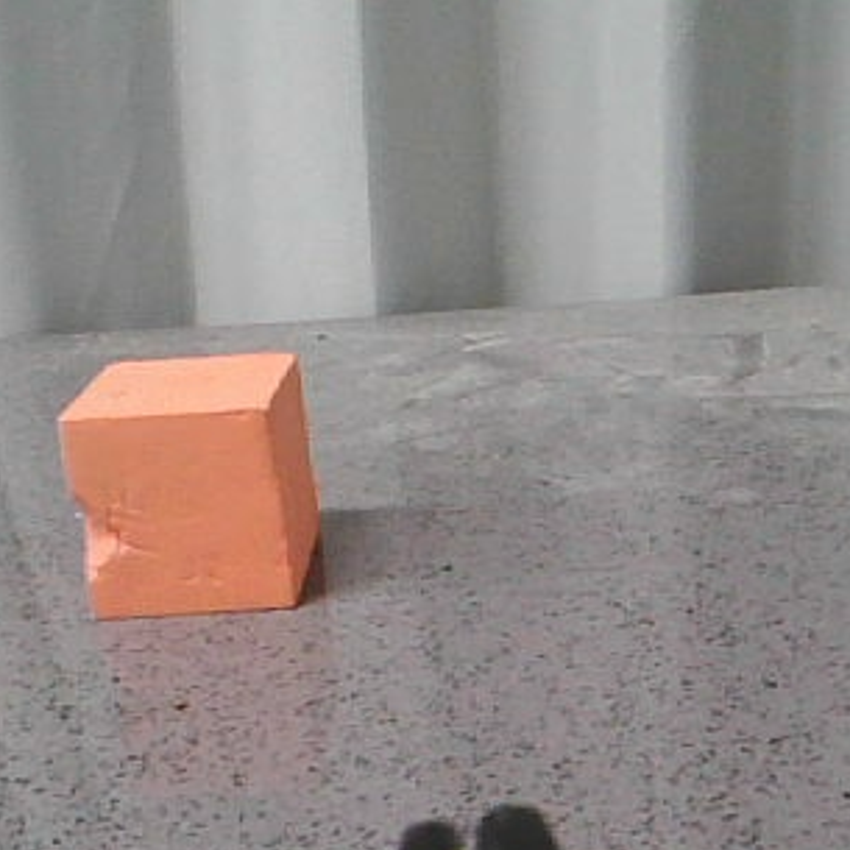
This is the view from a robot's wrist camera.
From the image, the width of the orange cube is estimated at 74 millimetres.
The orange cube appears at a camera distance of 385 millimetres.
